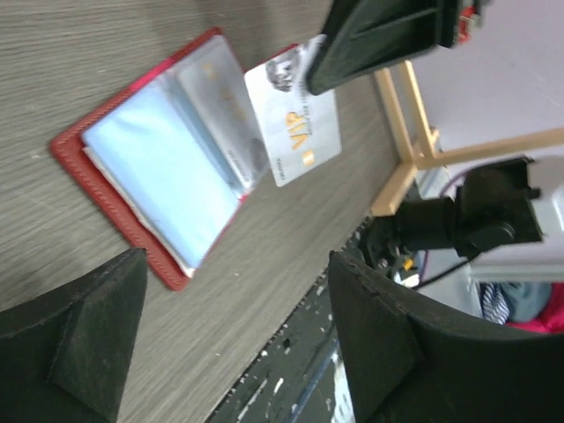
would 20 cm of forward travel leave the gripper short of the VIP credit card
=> no
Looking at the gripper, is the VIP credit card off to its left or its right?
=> right
